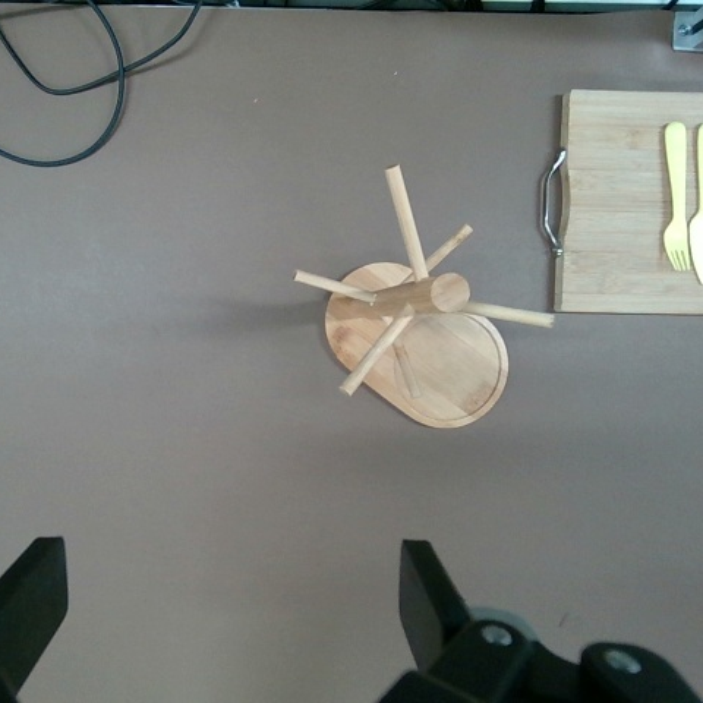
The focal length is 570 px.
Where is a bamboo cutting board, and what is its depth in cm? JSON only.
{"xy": [612, 267], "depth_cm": 61.8}
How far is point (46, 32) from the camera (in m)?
0.61
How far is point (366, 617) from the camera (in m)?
0.65
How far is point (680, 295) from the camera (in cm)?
62.2
